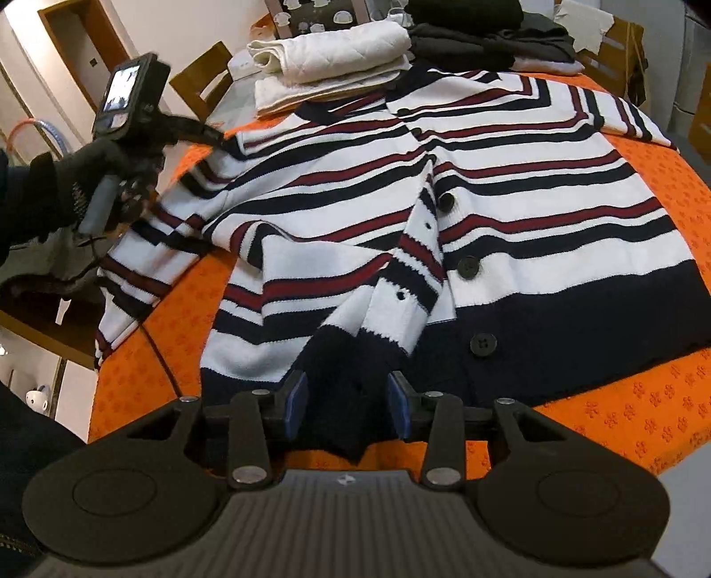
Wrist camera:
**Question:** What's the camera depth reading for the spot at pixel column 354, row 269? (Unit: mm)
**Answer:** 249mm

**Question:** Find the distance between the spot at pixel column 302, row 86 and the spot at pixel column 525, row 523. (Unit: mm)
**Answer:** 581mm

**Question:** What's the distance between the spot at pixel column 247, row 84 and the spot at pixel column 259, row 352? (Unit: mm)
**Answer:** 779mm

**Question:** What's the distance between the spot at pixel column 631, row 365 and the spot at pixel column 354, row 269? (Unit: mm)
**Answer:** 222mm

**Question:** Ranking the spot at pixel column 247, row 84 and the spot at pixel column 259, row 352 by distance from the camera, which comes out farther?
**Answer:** the spot at pixel column 247, row 84

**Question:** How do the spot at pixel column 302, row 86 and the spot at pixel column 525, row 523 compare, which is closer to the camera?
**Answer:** the spot at pixel column 525, row 523

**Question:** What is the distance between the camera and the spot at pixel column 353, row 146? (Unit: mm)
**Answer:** 357mm

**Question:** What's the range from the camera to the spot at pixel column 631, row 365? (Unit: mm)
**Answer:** 167mm

